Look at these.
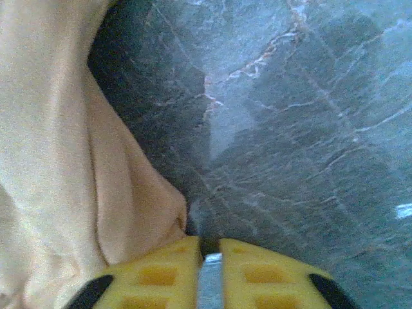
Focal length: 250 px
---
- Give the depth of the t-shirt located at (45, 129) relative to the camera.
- Around 0.061 m
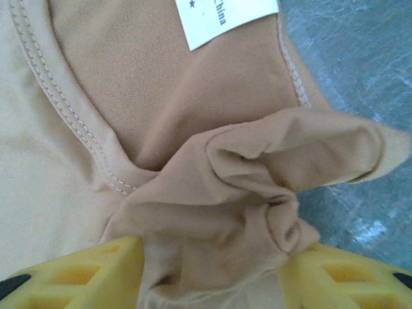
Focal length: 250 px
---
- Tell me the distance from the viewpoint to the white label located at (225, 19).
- Around 0.090 m
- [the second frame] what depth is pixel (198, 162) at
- Around 0.080 m
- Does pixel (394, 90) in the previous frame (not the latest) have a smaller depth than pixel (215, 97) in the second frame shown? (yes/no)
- Yes
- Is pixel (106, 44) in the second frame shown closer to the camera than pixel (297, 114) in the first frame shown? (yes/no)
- No
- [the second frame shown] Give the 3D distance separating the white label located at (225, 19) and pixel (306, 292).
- Around 0.091 m
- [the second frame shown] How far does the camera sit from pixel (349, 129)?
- Around 0.069 m
